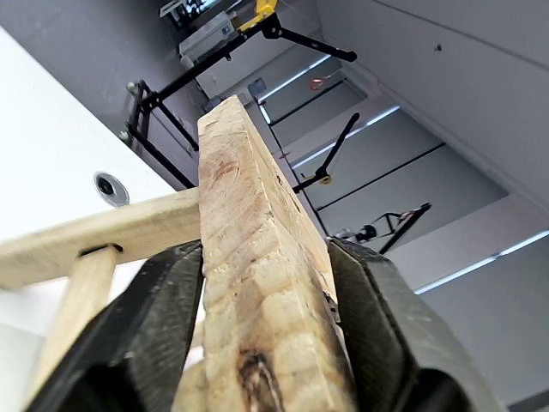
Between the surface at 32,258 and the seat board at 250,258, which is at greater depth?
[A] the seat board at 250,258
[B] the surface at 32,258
[B] the surface at 32,258

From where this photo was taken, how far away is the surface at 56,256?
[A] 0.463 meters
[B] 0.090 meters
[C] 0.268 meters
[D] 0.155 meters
[D] 0.155 meters

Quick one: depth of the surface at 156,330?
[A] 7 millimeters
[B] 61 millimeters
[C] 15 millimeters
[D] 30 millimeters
[B] 61 millimeters

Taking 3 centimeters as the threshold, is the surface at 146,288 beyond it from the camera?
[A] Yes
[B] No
[A] Yes

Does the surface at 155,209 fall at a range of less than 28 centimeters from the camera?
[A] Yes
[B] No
[A] Yes

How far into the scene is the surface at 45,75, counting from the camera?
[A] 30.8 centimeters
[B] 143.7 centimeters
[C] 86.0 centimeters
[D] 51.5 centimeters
[A] 30.8 centimeters

